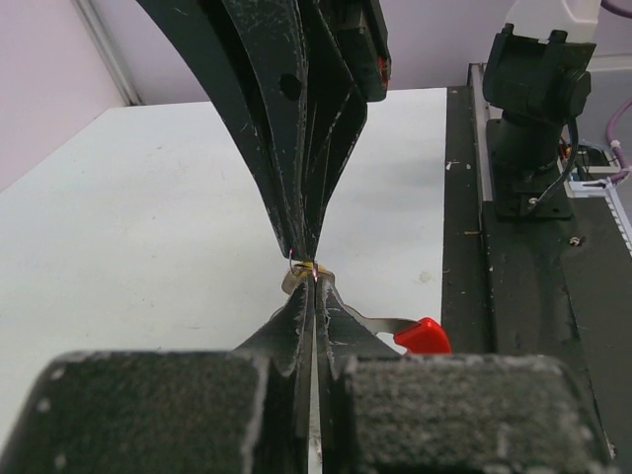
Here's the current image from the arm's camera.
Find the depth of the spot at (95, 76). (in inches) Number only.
31.2

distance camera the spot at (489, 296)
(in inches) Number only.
13.4

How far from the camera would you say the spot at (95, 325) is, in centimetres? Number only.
38.9

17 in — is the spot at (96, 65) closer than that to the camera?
no

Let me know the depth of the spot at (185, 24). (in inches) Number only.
4.8

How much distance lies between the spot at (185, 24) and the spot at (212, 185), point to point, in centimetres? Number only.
43.1

